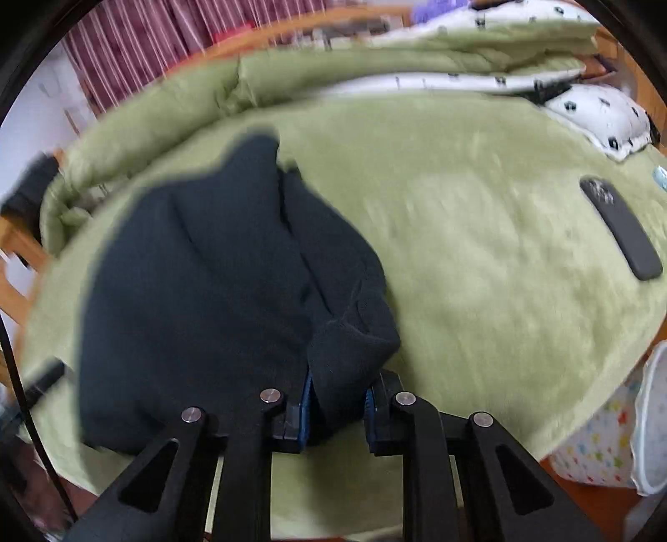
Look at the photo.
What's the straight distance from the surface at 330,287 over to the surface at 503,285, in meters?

0.117 meters.

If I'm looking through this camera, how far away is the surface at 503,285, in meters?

0.150 meters.

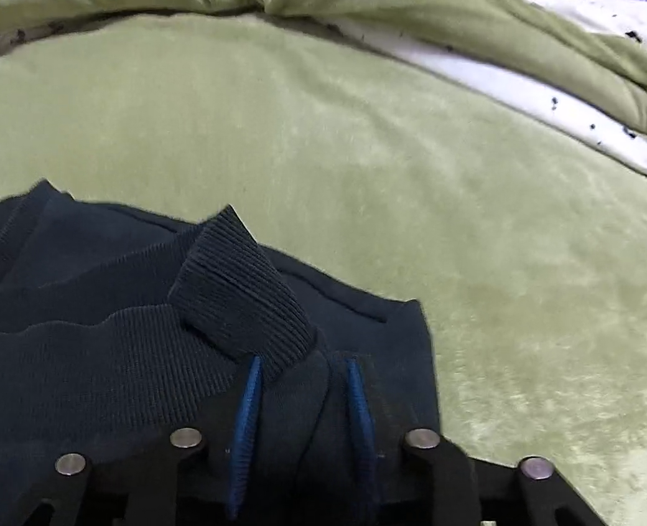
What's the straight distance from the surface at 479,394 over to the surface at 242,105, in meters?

0.245 meters.

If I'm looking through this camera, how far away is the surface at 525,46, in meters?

0.317 meters.

